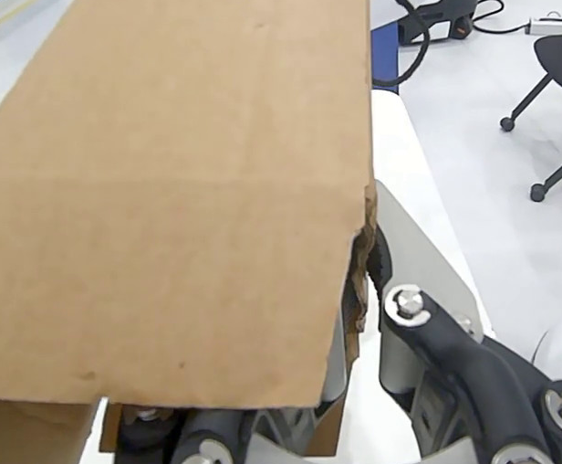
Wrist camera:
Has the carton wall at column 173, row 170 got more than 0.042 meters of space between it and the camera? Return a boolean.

True

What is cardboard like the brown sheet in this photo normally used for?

It is normally used for making boxes to pack, store or ship things.

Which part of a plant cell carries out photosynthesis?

The chloroplast

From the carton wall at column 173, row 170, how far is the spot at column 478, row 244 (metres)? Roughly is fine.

1.36

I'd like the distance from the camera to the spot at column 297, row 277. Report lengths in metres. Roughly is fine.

0.07

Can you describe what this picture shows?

A large piece of brown cardboard fills much of the view, with black and grey gripper parts around its lower edge, a white surface beneath and a pale floor with part of a wheeled chair in the background.

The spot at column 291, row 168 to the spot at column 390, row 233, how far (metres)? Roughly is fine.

0.04

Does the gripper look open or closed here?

The gripper looks open, with its fingers apart and one on the outer side of the cardboard.

